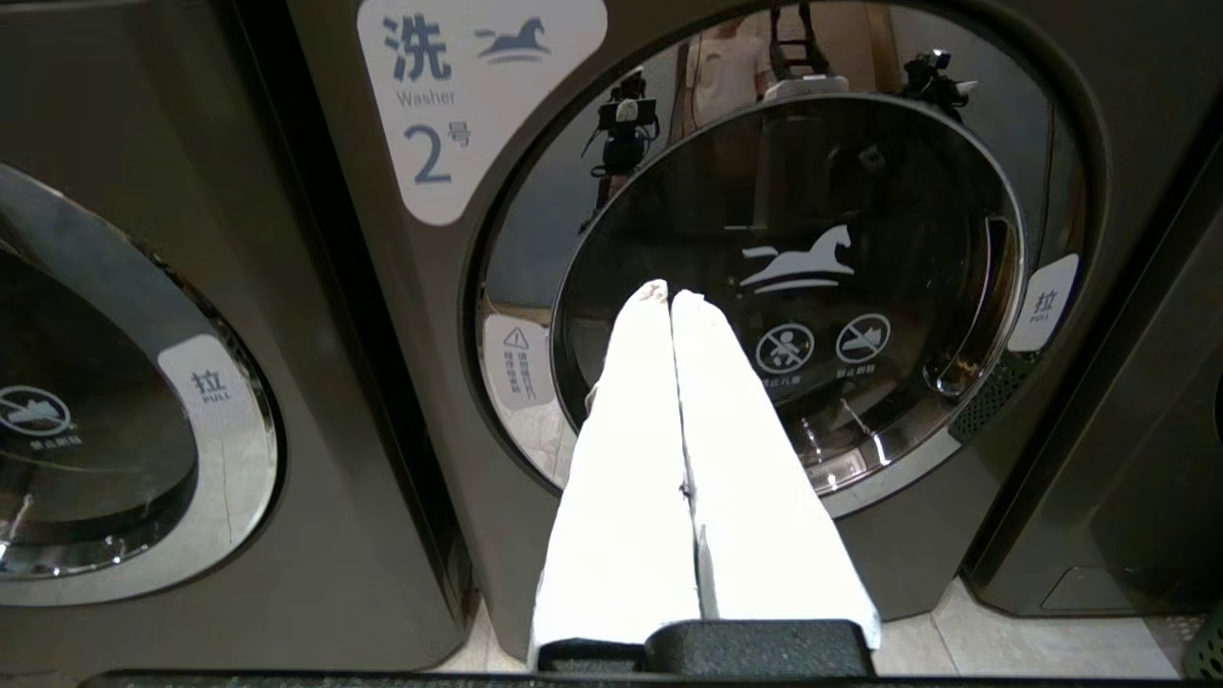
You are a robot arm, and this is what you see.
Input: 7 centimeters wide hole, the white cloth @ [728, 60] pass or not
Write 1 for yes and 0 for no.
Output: 1
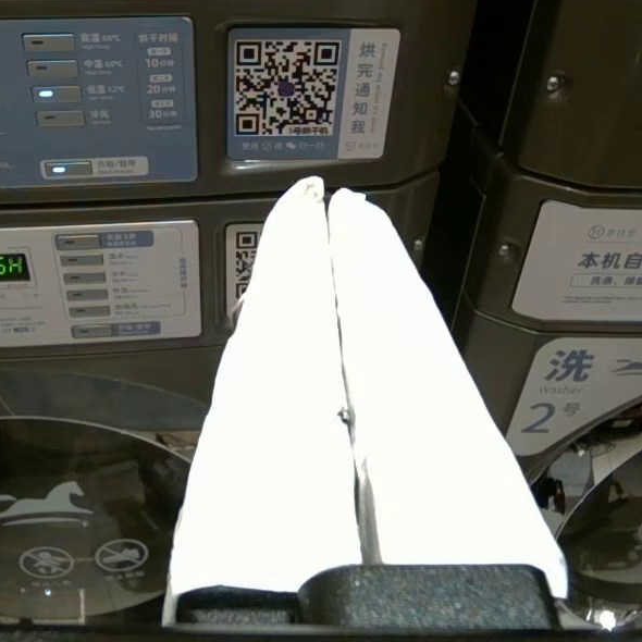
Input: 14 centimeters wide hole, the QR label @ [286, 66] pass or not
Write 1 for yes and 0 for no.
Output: 1
